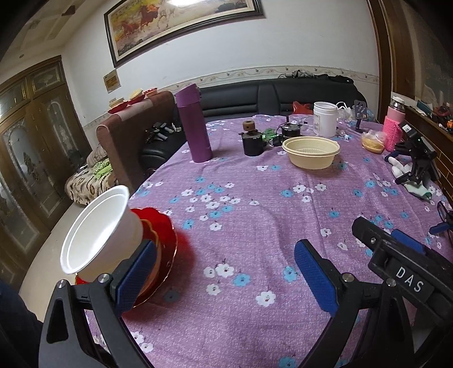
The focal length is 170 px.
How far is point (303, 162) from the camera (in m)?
0.356
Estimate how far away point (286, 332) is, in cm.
15.0
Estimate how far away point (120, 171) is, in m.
1.268
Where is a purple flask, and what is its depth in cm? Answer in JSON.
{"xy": [194, 123], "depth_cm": 43.9}
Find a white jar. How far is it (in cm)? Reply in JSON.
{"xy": [325, 119], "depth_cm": 46.2}
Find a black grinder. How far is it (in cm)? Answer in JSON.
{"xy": [252, 140], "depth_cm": 45.1}
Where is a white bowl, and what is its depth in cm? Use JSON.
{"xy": [96, 226], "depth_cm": 22.8}
